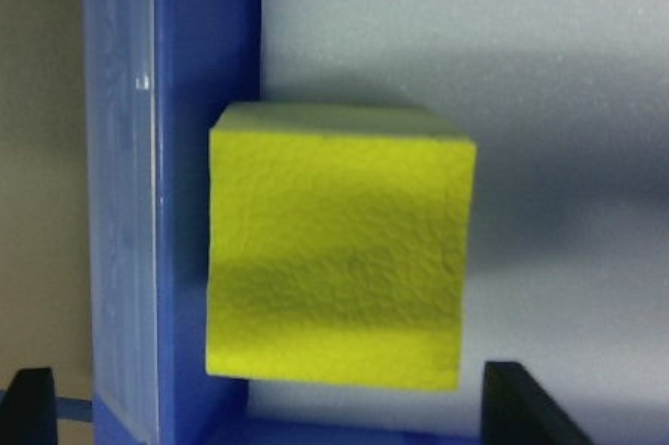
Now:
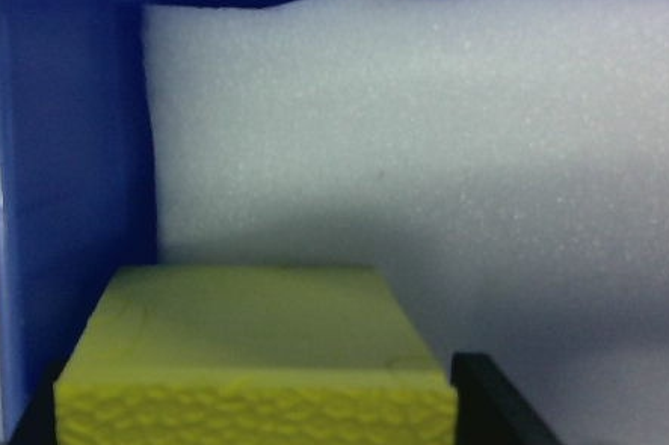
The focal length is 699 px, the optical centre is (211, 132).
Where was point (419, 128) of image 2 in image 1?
[466, 0]
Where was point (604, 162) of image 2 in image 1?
[612, 30]
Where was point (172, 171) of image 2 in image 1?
[273, 30]
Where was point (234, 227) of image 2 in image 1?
[318, 75]
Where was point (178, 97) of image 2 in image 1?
out of view
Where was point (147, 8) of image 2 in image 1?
out of view
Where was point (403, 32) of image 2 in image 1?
out of view
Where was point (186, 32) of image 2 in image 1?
out of view
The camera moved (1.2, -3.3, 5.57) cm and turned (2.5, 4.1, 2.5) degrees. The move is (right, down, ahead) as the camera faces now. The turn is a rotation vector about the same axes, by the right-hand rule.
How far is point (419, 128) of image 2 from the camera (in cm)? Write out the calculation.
In image 1: (466, 0)
Lens distortion: small
Without the rotation = (466, 0) rotated by (-2.5, -4.1, -2.5) degrees = (404, 24)
Parallax in y = 24 - 128 = -104 px
Pixels from centre = 24 - 132 = -108 px
Depth = (focal length * move down - pixels from centre * move ahead) / parallax = (699 * (-3.3) - (-108) * 5.57) / (-104) = (-2306.7 - (-601.56)) / (-104) = -1705.14 / (-104) = 16.4 cm
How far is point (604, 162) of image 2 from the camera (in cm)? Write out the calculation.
In image 1: (612, 30)
Lens distortion: small
Without the rotation = (612, 30) rotated by (-2.5, -4.1, -2.5) degrees = (542, 49)
Parallax in y = 49 - 162 = -113 px
Pixels from centre = 49 - 132 = -83 px
Depth = (focal length * move down - pixels from centre * move ahead) / parallax = (699 * (-3.3) - (-83) * 5.57) / (-113) = (-2306.7 - (-462.31)) / (-113) = -1844.39 / (-113) = 16.3 cm
